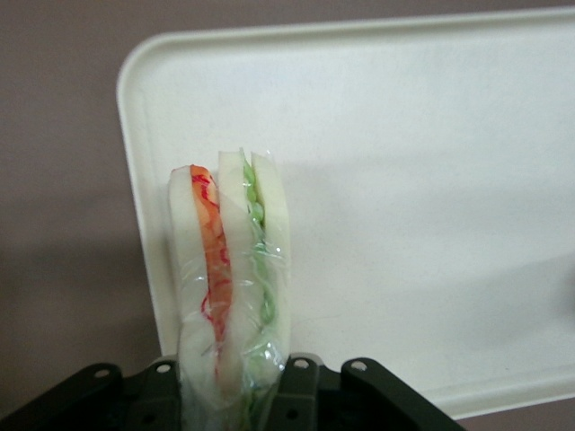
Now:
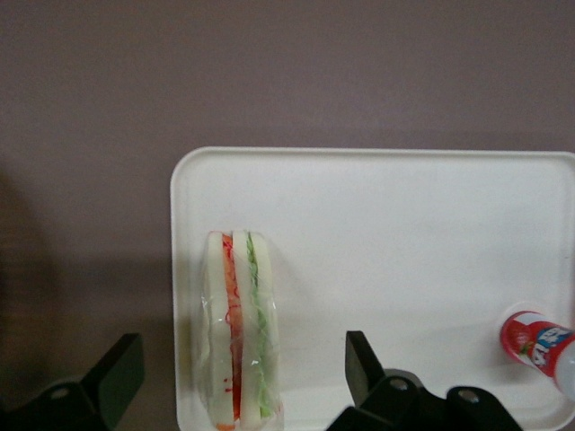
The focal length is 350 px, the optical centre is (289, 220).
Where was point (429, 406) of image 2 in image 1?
on the gripper
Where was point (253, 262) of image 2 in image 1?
[258, 202]
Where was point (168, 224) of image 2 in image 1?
[125, 164]
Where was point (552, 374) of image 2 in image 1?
out of view
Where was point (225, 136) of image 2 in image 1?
[191, 22]
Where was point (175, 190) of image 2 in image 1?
[127, 110]
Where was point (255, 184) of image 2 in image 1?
[244, 90]
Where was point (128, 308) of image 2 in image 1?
[86, 289]
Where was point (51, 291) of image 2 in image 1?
out of view
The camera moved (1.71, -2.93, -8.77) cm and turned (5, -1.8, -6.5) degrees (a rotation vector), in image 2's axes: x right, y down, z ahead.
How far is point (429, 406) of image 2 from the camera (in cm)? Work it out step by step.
In image 1: it moves with the camera, so can't triangulate
Depth ≈ 10.2 cm
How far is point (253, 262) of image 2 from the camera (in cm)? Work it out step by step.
In image 1: (258, 202)
Lens distortion: small
Corrected for the turn = (258, 202) rotated by (-5, 1.8, 6.5) degrees = (270, 230)
Parallax in y = 230 - 262 = -32 px
Pixels from centre = 230 - 220 = 10 px
Depth = (focal length * move down - pixels from centre * move ahead) / parallax = (350 * (-2.93) - 10 * (-8.77)) / (-32) = (-1025.5 - (-87.7)) / (-32) = -937.8 / (-32) = 29.3 cm
